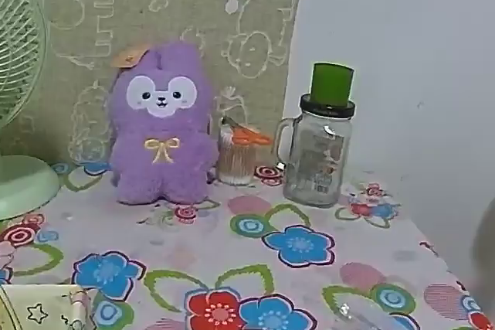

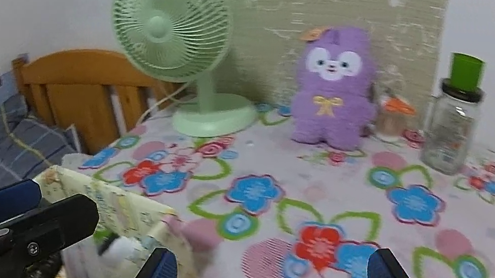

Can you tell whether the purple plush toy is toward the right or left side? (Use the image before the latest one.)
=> Left
